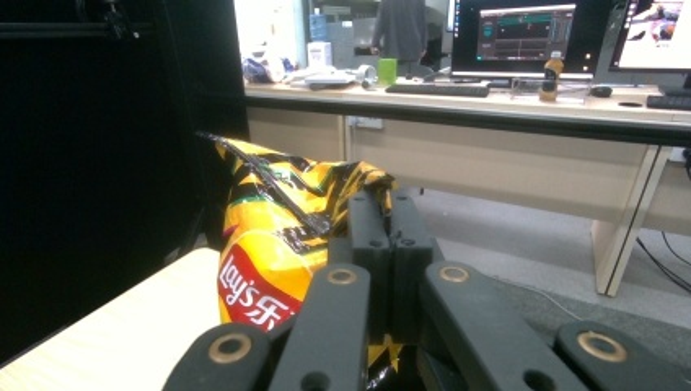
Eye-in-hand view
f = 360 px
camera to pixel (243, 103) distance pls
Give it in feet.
4.3 ft.
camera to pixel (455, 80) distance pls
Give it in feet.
5.7 ft.
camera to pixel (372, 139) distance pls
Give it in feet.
5.4 ft.
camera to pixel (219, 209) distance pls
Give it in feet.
5.1 ft.
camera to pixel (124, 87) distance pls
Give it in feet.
4.0 ft.
